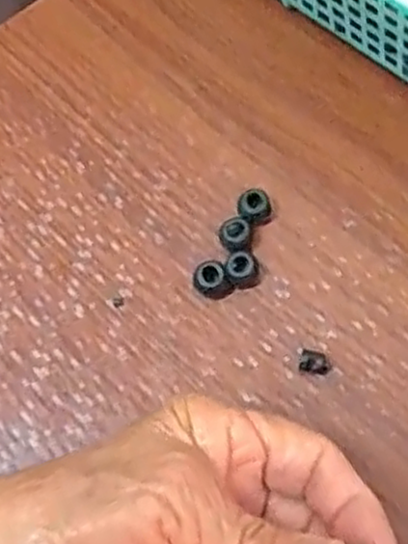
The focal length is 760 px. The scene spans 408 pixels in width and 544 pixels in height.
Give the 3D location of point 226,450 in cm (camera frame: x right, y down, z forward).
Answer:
(0.8, 5.6, 25.2)

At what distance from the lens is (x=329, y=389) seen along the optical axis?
0.33 metres

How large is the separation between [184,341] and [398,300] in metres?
0.10

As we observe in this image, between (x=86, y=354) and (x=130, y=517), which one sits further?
(x=86, y=354)

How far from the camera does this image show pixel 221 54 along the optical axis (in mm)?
388

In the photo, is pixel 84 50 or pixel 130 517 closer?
pixel 130 517

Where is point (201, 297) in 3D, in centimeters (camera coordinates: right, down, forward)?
(-0.1, 1.1, 34.1)

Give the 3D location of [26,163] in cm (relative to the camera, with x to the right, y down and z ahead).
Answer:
(-8.5, -5.3, 37.6)

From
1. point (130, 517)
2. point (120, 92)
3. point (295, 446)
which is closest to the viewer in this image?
point (130, 517)

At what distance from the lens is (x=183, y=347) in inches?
13.14

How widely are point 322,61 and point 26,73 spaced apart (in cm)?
15.5

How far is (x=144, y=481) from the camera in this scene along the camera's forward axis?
22.9cm

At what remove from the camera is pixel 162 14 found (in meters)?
0.40

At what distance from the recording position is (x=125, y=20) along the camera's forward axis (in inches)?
15.70

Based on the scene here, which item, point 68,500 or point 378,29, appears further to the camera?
point 378,29

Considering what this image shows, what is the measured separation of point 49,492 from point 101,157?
18.2 centimetres

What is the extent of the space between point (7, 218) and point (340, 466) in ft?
0.65

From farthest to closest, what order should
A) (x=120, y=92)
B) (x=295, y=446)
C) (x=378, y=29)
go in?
(x=120, y=92)
(x=378, y=29)
(x=295, y=446)

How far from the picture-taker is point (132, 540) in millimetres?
225

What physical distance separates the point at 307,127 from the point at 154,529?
8.48 inches

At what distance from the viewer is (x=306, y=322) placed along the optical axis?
0.34 m

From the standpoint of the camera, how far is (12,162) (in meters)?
0.38

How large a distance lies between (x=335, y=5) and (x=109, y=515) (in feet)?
0.82
